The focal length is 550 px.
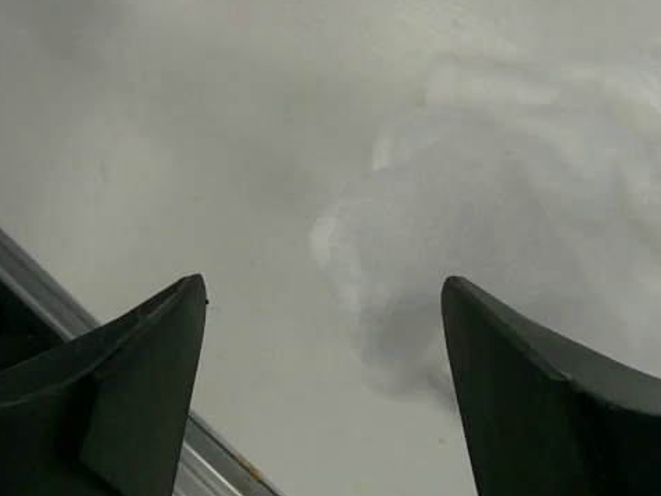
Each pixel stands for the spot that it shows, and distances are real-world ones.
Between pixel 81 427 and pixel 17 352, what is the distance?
0.448 m

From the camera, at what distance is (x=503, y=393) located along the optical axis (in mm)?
100

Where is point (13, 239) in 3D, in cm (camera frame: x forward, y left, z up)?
(51.6, 30.3, 0.8)

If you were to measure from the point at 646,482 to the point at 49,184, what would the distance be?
518 millimetres

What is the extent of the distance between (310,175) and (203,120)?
3.86 inches

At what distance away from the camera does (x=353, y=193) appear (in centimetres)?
34.7

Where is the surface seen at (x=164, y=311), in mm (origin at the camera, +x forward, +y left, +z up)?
(114, 34, -13)

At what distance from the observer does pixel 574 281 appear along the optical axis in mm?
293

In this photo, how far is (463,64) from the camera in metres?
0.305

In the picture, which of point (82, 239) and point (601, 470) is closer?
point (601, 470)

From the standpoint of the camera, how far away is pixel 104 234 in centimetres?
45.6

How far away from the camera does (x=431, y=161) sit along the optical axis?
321 mm

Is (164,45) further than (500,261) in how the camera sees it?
Yes

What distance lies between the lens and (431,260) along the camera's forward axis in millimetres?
329

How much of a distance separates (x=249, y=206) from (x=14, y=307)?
0.282 m

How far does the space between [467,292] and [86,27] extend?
0.434 metres

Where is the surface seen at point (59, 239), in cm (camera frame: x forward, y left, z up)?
(48.5, 24.3, 0.8)

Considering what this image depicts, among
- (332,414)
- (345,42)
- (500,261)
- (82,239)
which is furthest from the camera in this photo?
(82,239)

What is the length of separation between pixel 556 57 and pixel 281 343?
250 mm

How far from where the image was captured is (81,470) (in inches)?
3.00

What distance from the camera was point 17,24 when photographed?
47.9 centimetres

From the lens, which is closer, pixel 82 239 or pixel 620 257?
pixel 620 257

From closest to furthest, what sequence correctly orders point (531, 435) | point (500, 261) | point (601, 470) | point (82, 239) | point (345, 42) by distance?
point (601, 470), point (531, 435), point (500, 261), point (345, 42), point (82, 239)
